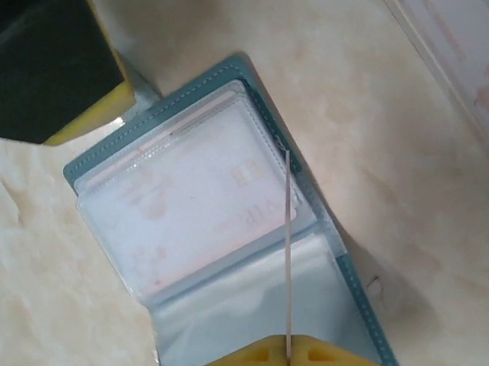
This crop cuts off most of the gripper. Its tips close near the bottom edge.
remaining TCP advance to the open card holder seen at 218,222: 8.7 centimeters
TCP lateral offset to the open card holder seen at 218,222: left by 3.1 centimeters
